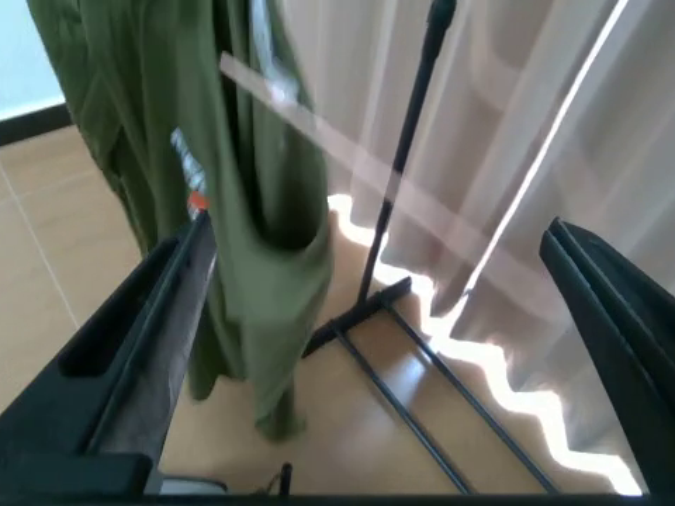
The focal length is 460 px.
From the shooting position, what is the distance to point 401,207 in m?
1.06

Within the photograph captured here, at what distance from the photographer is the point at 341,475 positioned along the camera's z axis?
94.7 centimetres

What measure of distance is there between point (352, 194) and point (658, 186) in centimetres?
73.0

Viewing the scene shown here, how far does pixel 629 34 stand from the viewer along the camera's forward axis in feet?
1.79

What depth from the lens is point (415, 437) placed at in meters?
0.99

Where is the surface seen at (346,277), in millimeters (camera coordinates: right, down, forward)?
(26, 67, 1224)

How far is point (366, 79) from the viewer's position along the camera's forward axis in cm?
95.3

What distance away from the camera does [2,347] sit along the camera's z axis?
1.11 metres

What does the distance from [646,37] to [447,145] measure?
1.186ft

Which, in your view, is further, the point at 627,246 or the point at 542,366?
the point at 542,366

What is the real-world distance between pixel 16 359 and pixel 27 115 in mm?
868

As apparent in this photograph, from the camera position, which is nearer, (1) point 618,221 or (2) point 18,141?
(1) point 618,221

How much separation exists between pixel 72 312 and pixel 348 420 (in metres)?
0.75

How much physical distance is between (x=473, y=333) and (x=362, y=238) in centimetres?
39.2

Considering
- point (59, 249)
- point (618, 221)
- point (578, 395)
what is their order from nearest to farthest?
point (618, 221), point (578, 395), point (59, 249)

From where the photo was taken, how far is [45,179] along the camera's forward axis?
145.0 cm

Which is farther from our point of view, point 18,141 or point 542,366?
point 18,141

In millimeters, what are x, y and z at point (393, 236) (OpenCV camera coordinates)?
(142, -40, 1158)

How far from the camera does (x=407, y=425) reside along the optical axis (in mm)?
1009

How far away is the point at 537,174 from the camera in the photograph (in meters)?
0.74

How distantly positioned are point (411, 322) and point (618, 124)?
2.206 feet

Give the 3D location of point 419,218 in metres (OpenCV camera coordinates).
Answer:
(0.186, -0.077, 1.029)

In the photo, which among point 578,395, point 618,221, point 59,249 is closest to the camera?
point 618,221
